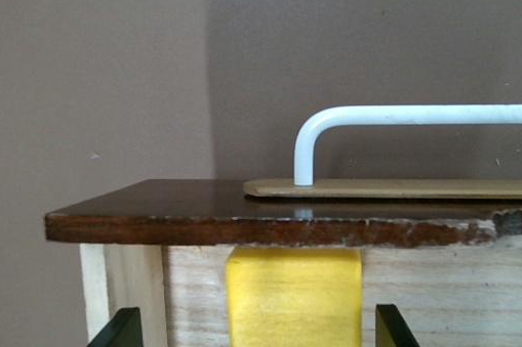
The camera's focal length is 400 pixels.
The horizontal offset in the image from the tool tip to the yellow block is 0.014 m right.
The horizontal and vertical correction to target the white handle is 0.093 m right and 0.082 m up.
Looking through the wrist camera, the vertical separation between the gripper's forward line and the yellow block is 0.013 m up.
